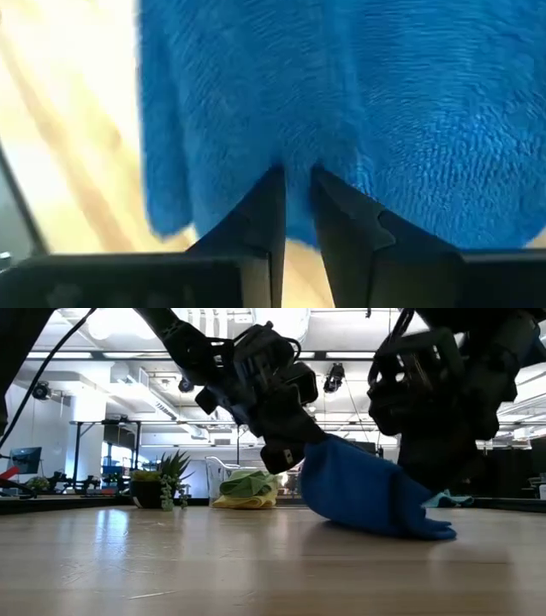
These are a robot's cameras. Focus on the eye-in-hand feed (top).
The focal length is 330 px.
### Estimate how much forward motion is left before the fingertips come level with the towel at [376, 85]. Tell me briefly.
The towel at [376, 85]: 9 mm.

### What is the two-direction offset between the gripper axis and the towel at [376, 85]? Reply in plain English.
23 mm to the right and 30 mm up in the gripper's frame.

